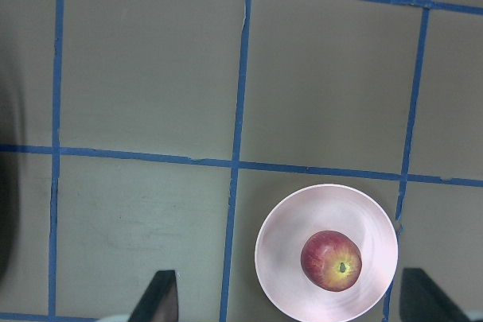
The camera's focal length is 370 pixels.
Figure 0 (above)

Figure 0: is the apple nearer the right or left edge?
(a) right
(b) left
(a)

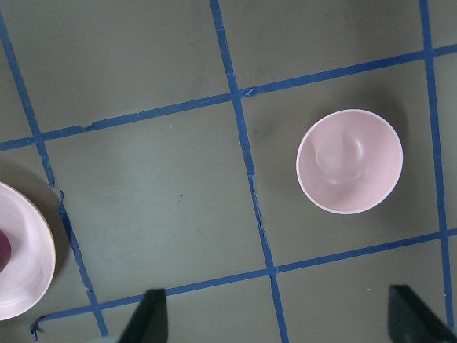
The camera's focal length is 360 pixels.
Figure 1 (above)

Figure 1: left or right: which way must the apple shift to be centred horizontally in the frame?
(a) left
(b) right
(b)

